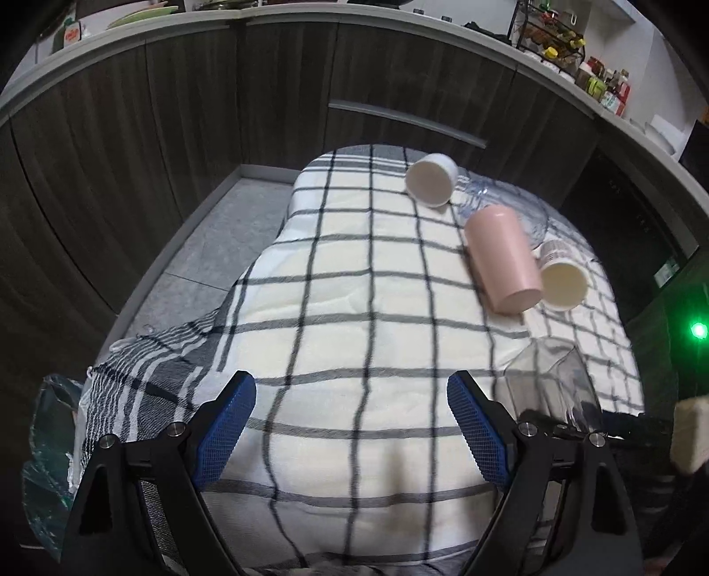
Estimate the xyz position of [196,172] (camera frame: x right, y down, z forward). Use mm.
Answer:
(-561, -465, 790)

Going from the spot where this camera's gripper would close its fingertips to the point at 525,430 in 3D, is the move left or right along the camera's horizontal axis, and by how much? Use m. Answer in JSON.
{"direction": "right", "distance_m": 0.056}

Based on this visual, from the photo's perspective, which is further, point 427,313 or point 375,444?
point 427,313

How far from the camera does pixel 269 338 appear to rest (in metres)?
0.217

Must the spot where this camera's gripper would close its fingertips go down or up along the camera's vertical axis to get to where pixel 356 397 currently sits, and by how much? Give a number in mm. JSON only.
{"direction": "down", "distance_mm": 39}

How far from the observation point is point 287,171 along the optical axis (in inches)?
43.20

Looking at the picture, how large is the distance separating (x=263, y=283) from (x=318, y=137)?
3.064 feet

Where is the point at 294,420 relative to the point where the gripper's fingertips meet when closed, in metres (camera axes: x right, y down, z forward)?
(-0.041, 0.052, 0.050)

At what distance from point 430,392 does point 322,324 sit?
0.355 feet

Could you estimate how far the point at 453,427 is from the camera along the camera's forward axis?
0.635ft

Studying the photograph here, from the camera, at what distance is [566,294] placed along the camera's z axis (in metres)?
0.268

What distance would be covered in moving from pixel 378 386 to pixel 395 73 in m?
0.964

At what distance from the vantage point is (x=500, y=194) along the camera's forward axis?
0.309 meters

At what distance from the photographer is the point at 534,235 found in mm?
311

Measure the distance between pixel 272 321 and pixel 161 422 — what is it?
0.130 metres

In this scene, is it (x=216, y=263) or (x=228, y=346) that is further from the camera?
(x=216, y=263)

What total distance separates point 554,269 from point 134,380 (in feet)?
1.340

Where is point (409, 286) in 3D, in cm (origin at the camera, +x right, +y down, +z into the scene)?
(5.8, -1.4, 27.1)

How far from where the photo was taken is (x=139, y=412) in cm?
10.6

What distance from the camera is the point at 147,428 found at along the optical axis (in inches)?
4.07

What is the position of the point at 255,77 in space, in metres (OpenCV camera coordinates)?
(-0.368, -0.855, 0.730)

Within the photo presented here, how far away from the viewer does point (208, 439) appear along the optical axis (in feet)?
0.213

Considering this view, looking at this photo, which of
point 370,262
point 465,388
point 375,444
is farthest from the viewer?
point 370,262

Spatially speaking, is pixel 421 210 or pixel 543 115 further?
pixel 543 115

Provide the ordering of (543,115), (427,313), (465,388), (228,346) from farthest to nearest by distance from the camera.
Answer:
(543,115) → (427,313) → (228,346) → (465,388)

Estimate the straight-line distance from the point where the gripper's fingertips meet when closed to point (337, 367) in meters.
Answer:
0.084

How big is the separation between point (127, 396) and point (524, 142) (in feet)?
3.894
